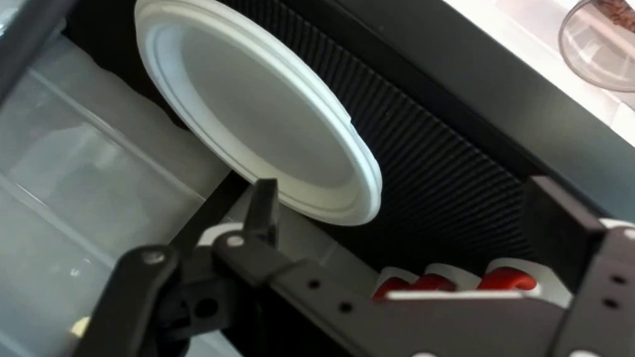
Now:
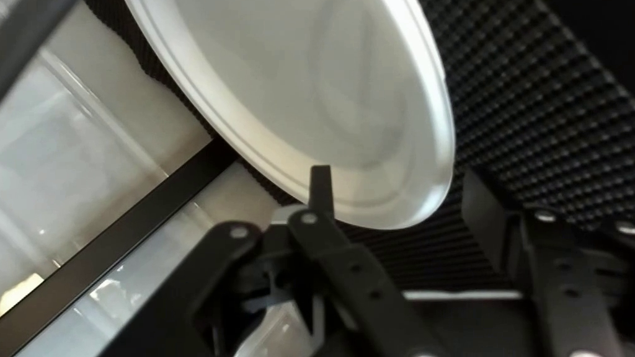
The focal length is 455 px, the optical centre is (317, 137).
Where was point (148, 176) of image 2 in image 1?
[191, 202]
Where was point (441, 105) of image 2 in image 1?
[352, 139]
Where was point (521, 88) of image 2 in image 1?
[398, 121]
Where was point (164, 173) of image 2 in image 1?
[202, 198]
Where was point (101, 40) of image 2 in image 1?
[139, 106]
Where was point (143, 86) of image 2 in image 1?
[176, 135]
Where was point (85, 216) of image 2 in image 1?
[151, 239]
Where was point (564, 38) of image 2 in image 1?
[404, 98]
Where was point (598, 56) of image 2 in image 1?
[421, 105]
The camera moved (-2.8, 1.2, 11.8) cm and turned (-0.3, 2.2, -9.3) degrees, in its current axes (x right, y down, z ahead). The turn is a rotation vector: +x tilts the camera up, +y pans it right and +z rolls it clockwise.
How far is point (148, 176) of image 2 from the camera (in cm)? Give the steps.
In image 1: (191, 202)
Lens distortion: small
Without the rotation = (191, 202) rotated by (0.3, -2.2, 9.3) degrees = (163, 177)
Parallax in x = 163 - 148 = 15 px
Pixels from centre = 163 - 317 = -154 px
Depth = (focal length × move right - pixels from centre × move ahead) / parallax = (455 × (-2.8) - (-154) × 11.8) / 15 = (-1274 - (-1817.2)) / 15 = 543.2 / 15 = 36.2 cm
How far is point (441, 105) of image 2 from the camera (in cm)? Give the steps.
In image 1: (352, 139)
Lens distortion: small
Without the rotation = (352, 139) rotated by (0.3, -2.2, 9.3) degrees = (334, 141)
Parallax in x = 334 - 441 = -107 px
Pixels from centre = 334 - 317 = 17 px
Depth = (focal length × move right - pixels from centre × move ahead) / parallax = (455 × (-2.8) - 17 × 11.8) / (-107) = (-1274 - 200.6) / (-107) = -1474.6 / (-107) = 13.8 cm
